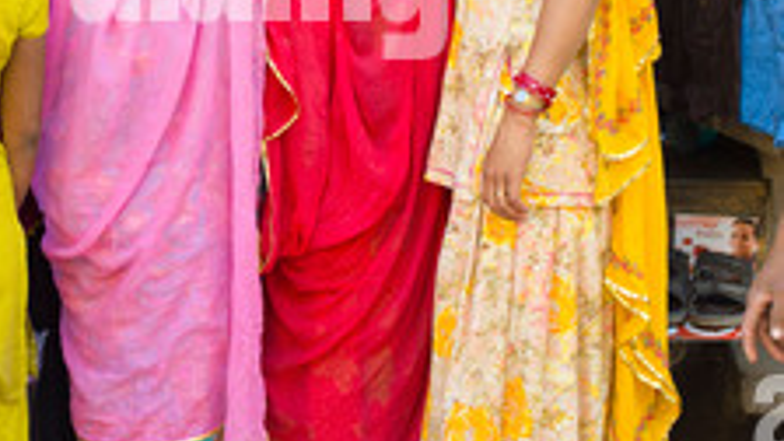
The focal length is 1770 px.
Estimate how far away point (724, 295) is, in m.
3.678
